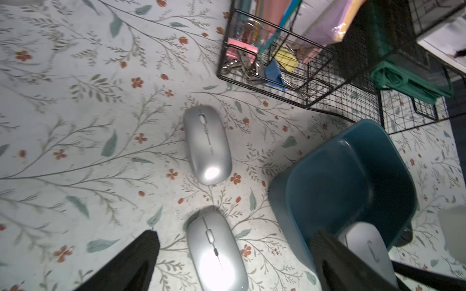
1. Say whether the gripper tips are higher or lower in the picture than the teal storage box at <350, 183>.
lower
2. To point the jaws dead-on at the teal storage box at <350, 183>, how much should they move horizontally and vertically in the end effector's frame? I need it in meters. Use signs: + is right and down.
(0.228, 0.116)
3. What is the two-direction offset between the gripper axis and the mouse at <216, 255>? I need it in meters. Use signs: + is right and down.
(-0.020, 0.115)
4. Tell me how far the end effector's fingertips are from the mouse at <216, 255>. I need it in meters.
0.131
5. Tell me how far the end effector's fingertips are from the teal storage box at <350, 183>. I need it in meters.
0.317
